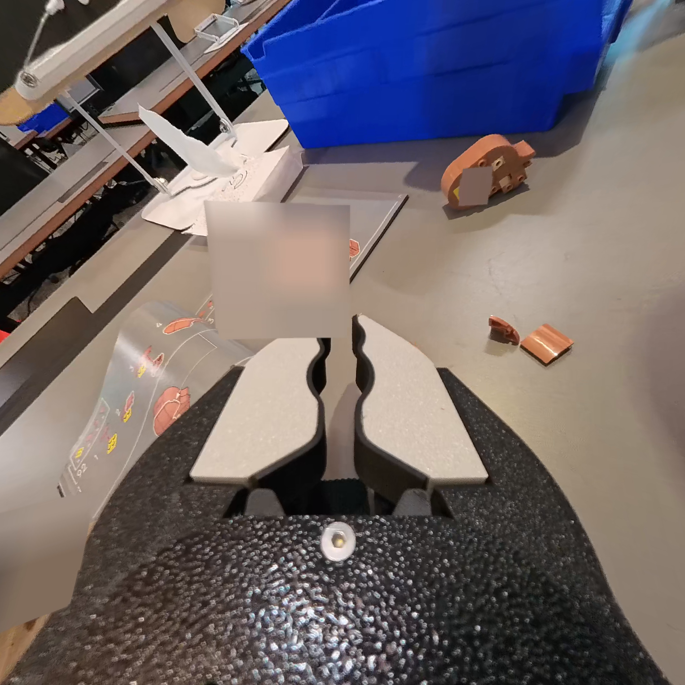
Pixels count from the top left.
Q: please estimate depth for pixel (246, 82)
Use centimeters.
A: 205
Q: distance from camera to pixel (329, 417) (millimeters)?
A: 176
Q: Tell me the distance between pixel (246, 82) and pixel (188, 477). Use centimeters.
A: 280
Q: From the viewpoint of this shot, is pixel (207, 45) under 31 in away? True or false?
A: false
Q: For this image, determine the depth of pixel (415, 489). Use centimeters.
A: 6
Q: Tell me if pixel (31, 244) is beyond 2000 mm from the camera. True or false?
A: false
